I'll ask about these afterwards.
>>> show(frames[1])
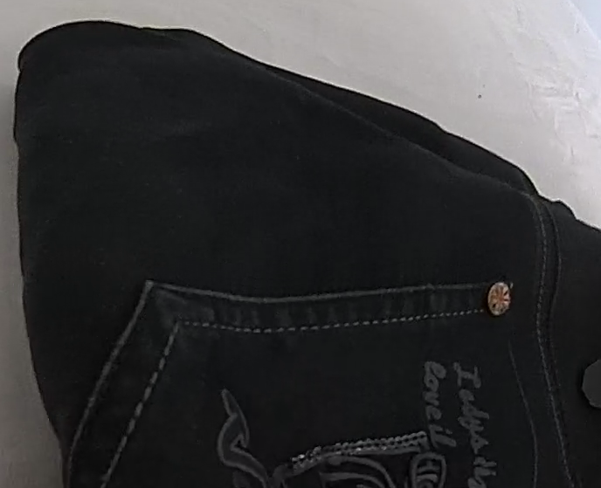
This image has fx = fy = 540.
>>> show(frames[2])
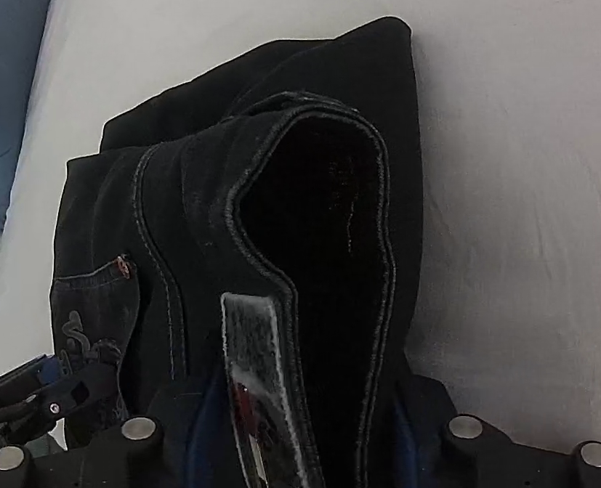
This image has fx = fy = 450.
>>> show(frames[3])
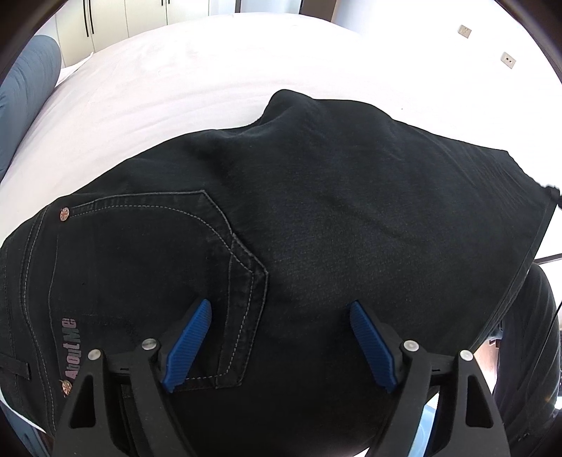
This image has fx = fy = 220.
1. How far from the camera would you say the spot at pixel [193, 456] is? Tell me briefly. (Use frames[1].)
9.2 cm, roughly.
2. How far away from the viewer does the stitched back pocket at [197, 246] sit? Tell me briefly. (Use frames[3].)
Close to 13.3 cm.
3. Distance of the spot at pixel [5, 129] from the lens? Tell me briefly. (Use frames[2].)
The depth is 80.5 cm.
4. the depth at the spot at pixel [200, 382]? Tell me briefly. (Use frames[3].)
The depth is 11.0 cm.
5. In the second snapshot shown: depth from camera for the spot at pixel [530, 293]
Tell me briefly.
The depth is 9.8 cm.
